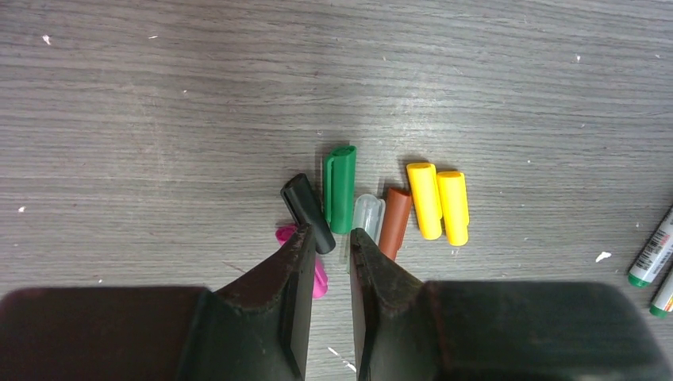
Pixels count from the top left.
Physically, the green pen is about 4 centimeters in length.
Measured point to point, the green pen near (340,160) and the green cap near (636,282) are 22 centimeters apart.
In this image, the depth of the green cap near (636,282) is roughly 22 centimeters.
